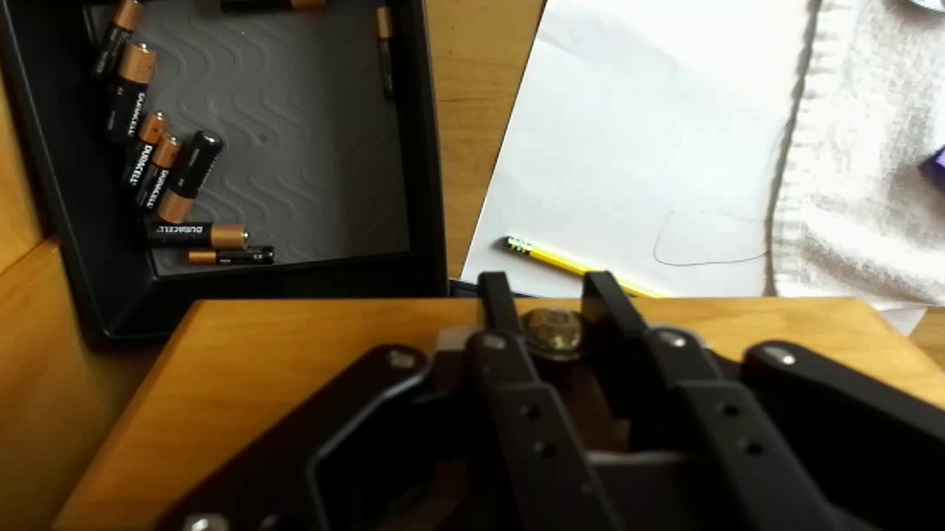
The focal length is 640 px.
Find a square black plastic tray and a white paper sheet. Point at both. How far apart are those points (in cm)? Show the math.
Square black plastic tray: at (359, 241), depth ≈ 33.9 cm
White paper sheet: at (634, 176), depth ≈ 34.4 cm
Gap across the image ≈ 15.1 cm
Depth gap = 34.4 - 33.9 = 0.5 cm
Straight-line distance = sqrt(gap across the image^2 + depth gap^2) = sqrt(15.1^2 + 0.5^2) = 15.1 cm
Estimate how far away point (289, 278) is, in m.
0.335
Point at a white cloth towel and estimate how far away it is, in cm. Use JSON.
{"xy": [874, 238], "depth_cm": 35.8}
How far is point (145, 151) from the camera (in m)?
0.305
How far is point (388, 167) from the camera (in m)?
0.326
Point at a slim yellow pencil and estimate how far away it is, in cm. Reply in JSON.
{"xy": [514, 243], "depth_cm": 35.6}
